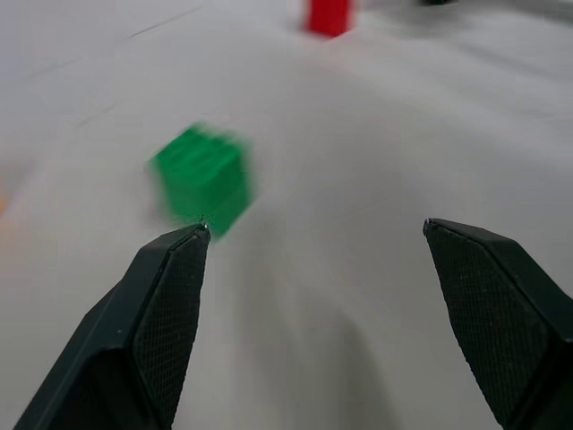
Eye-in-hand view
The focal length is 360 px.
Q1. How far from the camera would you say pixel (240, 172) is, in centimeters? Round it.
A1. 17 centimeters.

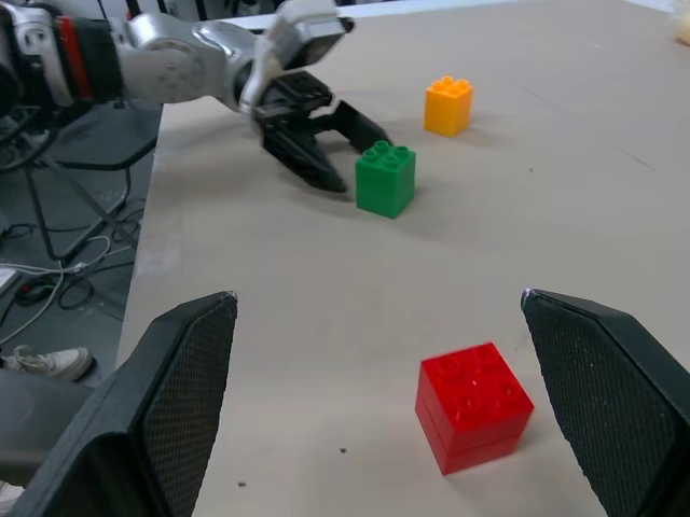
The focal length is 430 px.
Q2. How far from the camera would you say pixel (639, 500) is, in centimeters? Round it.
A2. 6 centimeters.

